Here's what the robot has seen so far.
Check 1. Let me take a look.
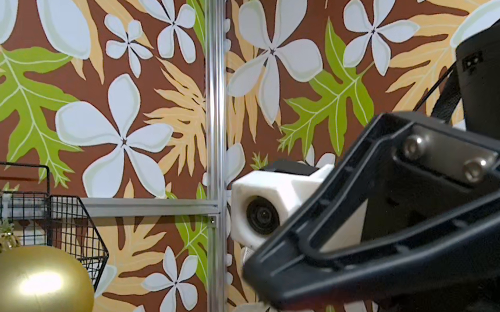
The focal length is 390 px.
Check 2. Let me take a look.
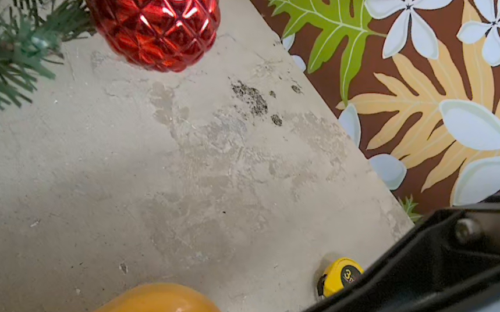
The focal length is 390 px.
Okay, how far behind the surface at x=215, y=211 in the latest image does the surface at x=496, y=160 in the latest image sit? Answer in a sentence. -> Taking the surface at x=215, y=211 in the latest image as the reference, the surface at x=496, y=160 in the latest image is farther away by 0.132m.
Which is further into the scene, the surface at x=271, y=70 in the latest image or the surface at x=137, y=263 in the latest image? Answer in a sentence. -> As for the surface at x=271, y=70 in the latest image and the surface at x=137, y=263 in the latest image, the farther away is the surface at x=271, y=70 in the latest image.
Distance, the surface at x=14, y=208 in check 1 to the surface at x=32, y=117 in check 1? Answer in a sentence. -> Going straight from the surface at x=14, y=208 in check 1 to the surface at x=32, y=117 in check 1 covers 0.133m.
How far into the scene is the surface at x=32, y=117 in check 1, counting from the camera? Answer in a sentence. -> The surface at x=32, y=117 in check 1 has a depth from the camera of 0.663m.
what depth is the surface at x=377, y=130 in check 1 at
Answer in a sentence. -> The surface at x=377, y=130 in check 1 is at a depth of 0.123m.
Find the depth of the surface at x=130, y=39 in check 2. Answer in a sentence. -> The photo places the surface at x=130, y=39 in check 2 at a depth of 0.187m.
